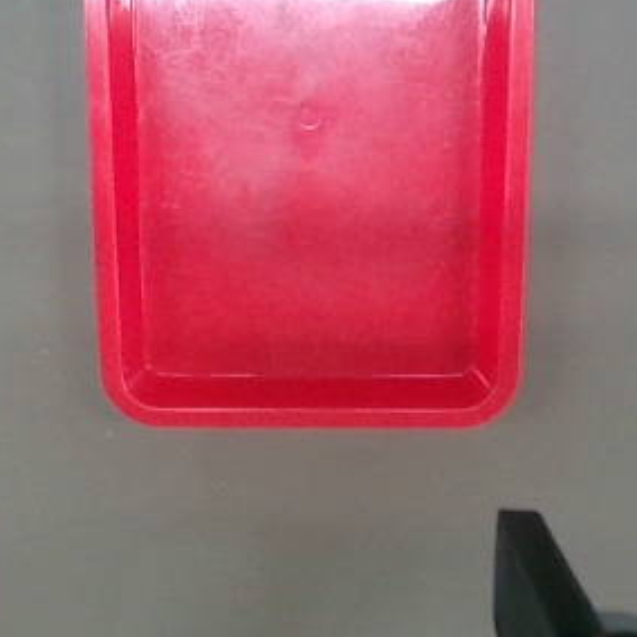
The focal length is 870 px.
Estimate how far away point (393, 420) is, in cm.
54.8
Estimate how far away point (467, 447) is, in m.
0.58
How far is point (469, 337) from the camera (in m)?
0.57
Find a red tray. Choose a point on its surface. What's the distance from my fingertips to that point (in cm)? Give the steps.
Where the fingertips would meet: at (249, 528), depth: about 16.4 cm
Red tray: at (308, 45), depth: about 53.9 cm
Ahead = object depth - fingertip depth = 53.9 - 16.4 = 37.5 cm
Right of the fingertips: about 1.2 cm
Down from the fingertips: about -16.3 cm
Total distance = sqrt(ahead^2 + right^2 + down^2) = sqrt(37.5^2 + 1.2^2 + (-16.3)^2) = 40.9 cm
